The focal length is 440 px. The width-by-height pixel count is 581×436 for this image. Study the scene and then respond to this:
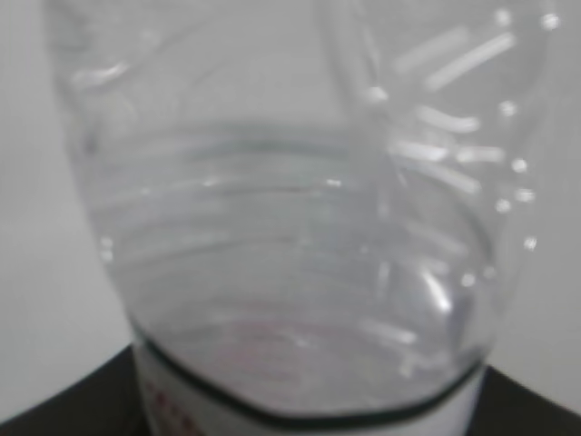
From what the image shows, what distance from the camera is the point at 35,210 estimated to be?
0.273 metres

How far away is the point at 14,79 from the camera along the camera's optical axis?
0.937 ft

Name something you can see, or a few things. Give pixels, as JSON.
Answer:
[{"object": "bottle", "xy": [290, 227]}]

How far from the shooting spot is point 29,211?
0.883 feet

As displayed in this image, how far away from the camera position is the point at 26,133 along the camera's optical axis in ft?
0.934

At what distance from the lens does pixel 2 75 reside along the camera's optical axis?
10.89 inches

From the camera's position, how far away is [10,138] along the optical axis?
27.1 cm

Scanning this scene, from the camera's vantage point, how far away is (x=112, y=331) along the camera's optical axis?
31.3cm

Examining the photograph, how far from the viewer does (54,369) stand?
0.854ft

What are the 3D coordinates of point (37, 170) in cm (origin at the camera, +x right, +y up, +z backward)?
(-16.1, 2.0, -28.4)
